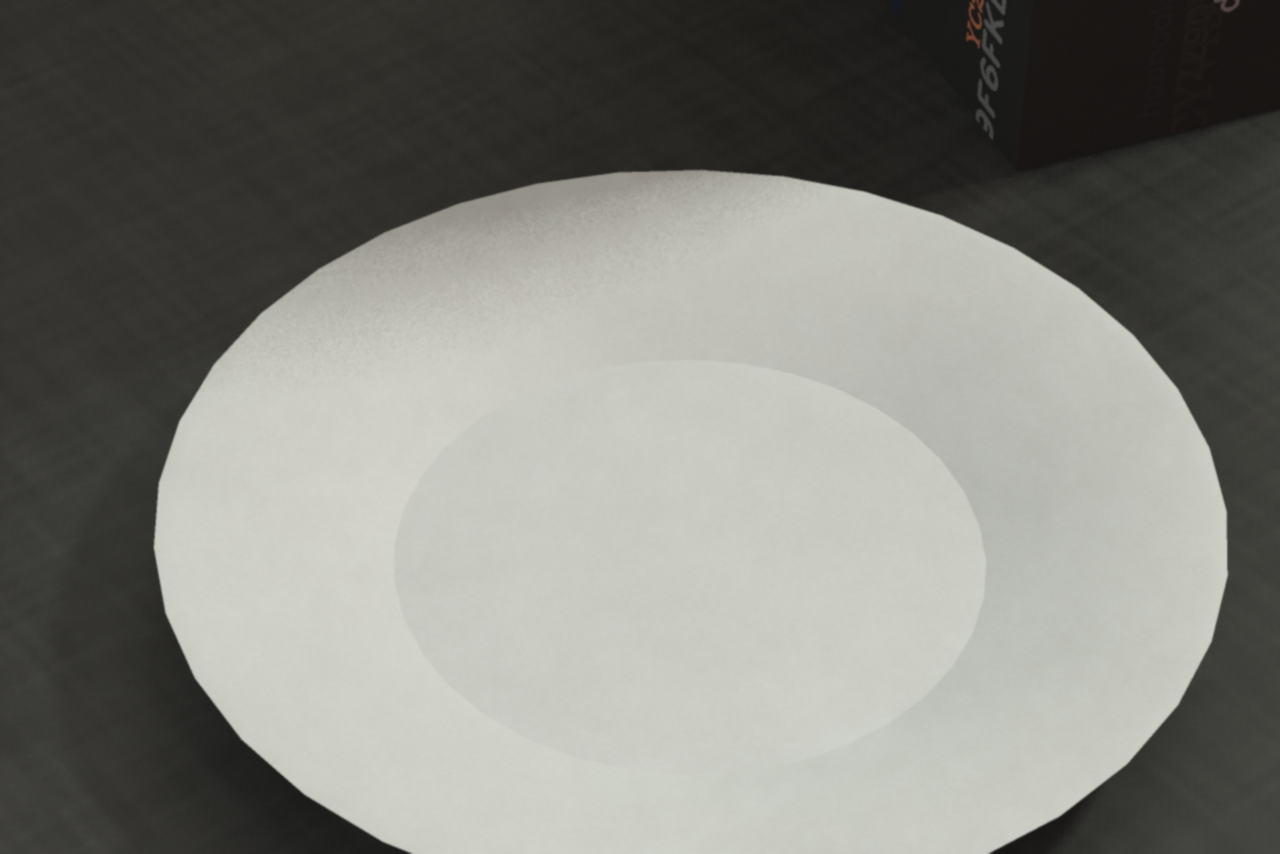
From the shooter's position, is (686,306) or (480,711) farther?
(686,306)

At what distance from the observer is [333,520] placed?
1.696ft

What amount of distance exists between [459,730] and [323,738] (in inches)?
0.85

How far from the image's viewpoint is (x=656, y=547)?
0.519 metres

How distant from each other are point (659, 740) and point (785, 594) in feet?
0.119

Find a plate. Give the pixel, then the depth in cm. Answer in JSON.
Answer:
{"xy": [691, 528], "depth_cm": 52.3}

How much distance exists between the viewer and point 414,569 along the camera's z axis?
0.515 m

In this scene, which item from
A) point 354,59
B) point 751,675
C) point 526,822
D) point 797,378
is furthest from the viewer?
point 354,59

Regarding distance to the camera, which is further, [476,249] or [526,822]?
[476,249]

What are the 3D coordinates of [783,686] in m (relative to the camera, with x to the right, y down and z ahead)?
(0.021, 0.039, 0.497)

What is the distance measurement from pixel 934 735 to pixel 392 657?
0.082 meters

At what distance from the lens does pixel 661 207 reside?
0.566 meters

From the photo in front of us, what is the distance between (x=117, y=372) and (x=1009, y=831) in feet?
0.592

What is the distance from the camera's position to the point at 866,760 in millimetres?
482

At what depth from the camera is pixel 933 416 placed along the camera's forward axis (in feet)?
1.771

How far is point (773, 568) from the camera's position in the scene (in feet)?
1.693

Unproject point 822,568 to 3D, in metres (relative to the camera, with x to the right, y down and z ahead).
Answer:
(0.028, 0.022, 0.516)

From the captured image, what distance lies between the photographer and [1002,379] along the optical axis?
1.768ft
